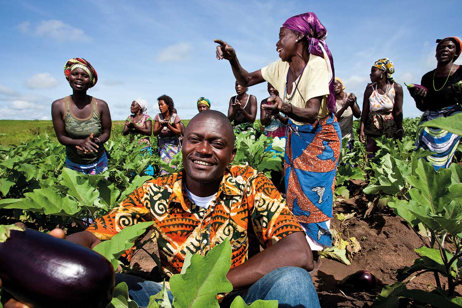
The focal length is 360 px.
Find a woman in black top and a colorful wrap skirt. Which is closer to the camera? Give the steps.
Woman in black top: at (443, 101), depth ≈ 331.2 cm
Colorful wrap skirt: at (312, 174), depth ≈ 235.8 cm
Compare the depths: 235.8 < 331.2
Closer to the camera: colorful wrap skirt
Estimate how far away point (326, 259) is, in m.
2.796
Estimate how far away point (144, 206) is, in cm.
162.8
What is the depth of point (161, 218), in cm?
162.9
